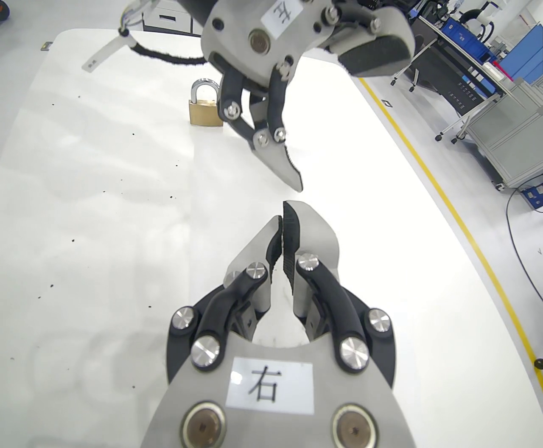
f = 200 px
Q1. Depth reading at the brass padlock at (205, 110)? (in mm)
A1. 264 mm.

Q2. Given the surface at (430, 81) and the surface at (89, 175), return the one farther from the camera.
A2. The surface at (430, 81).

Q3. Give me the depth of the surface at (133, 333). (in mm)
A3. 152 mm.

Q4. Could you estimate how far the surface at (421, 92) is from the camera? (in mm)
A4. 2937 mm.

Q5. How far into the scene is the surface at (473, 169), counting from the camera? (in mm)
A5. 2196 mm.

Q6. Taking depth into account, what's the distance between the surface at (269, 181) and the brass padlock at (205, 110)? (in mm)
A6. 128 mm.

